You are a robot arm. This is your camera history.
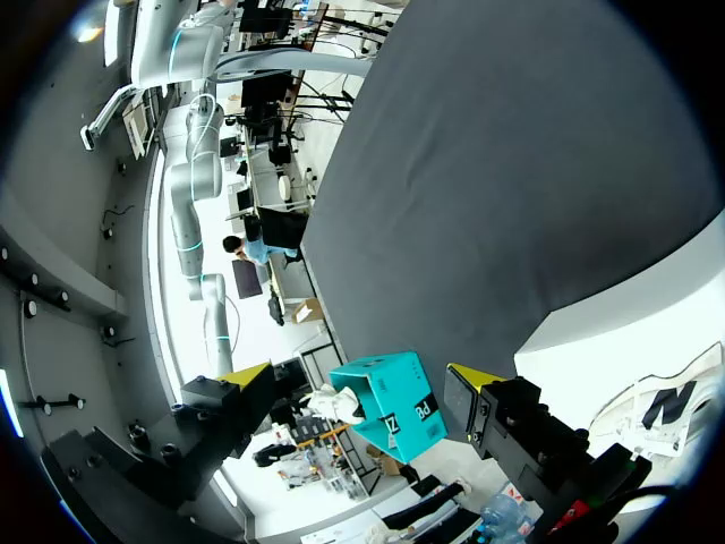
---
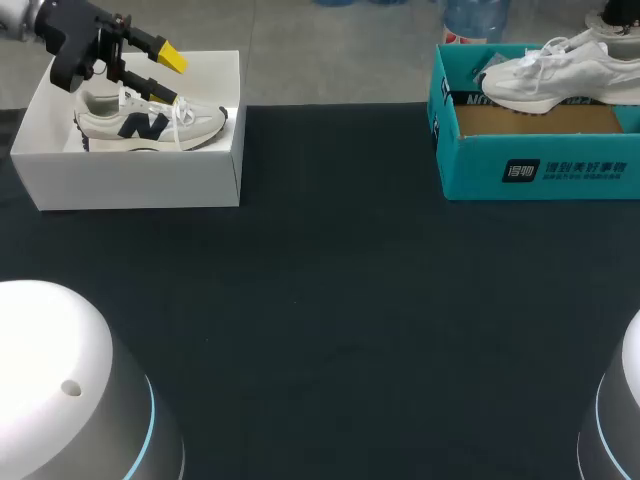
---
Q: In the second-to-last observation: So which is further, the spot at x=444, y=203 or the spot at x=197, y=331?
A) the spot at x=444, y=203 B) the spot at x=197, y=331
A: B
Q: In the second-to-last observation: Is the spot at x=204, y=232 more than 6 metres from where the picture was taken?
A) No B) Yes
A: A
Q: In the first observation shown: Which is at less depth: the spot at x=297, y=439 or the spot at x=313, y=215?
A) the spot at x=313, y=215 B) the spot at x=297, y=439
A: A
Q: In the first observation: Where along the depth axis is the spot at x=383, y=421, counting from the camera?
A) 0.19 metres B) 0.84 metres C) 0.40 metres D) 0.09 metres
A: B
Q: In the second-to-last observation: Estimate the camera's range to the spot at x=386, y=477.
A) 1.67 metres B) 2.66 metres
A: B
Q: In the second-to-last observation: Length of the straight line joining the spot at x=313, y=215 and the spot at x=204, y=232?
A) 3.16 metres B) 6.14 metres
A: A
